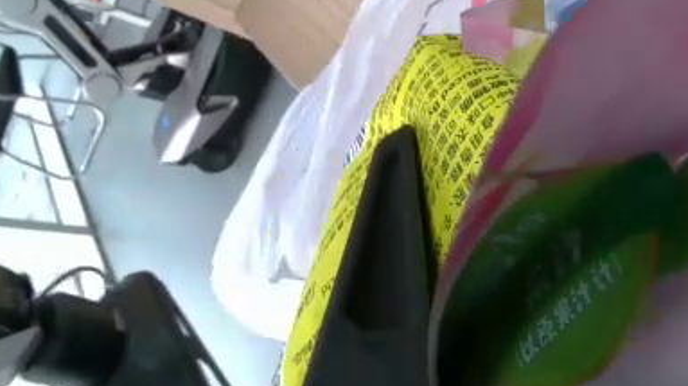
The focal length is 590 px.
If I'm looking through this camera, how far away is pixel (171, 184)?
2.062 meters.

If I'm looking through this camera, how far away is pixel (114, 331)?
0.566 meters.

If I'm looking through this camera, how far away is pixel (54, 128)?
2.971 meters.

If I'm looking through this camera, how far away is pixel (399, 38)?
0.273 meters.

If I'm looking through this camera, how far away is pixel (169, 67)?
1.705 meters.

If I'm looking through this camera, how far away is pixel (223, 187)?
1.805 meters.

